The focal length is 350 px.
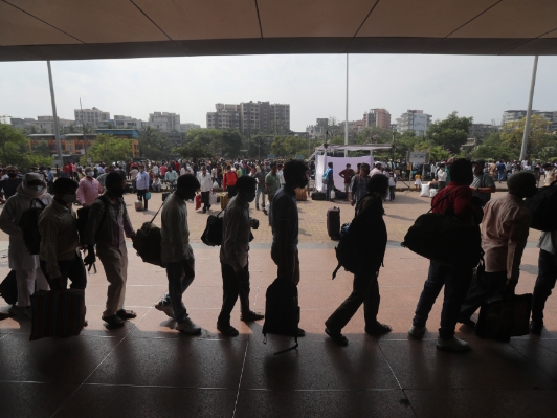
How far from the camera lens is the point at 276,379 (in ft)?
9.20

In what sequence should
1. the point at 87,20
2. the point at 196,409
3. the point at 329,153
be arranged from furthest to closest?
1. the point at 329,153
2. the point at 87,20
3. the point at 196,409

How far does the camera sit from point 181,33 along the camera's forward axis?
3.94m

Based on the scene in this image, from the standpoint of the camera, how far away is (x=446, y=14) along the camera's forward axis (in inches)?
136

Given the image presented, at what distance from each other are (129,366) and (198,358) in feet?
1.91

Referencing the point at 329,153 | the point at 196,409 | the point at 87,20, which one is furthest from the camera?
the point at 329,153

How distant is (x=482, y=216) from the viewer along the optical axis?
3.39 m

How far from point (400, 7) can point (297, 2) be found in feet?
3.27

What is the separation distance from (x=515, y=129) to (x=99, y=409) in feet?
239

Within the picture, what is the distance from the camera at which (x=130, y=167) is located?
28.0m

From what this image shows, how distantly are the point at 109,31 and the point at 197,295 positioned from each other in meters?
3.29

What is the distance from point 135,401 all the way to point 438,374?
237cm

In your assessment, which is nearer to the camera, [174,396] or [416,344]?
[174,396]

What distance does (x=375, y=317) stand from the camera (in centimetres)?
351

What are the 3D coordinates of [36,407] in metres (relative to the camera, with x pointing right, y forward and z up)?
(-1.72, 2.48, -1.41)

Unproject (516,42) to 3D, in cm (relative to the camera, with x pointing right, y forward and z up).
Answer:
(292, 433, 204)

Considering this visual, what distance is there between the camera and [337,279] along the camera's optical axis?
17.1 ft

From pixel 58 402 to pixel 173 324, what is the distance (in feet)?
4.47

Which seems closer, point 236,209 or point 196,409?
point 196,409

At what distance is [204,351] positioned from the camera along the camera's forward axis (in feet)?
10.6

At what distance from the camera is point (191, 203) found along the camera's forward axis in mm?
14647

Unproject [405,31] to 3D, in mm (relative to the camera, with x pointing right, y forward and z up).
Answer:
(1449, 4014, 2016)
